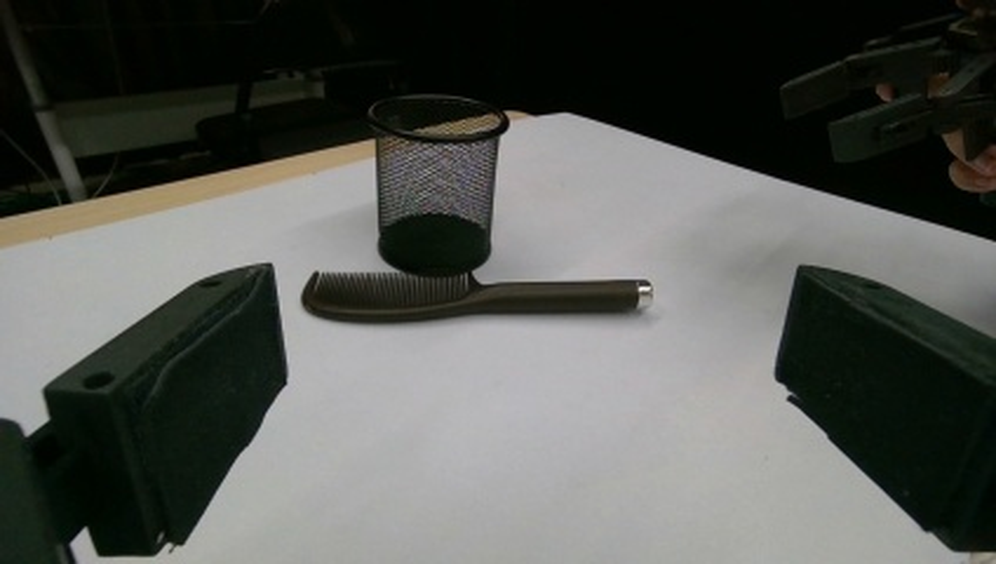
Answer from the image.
approx. length of the cup	129 mm
breadth of the cup	76 mm
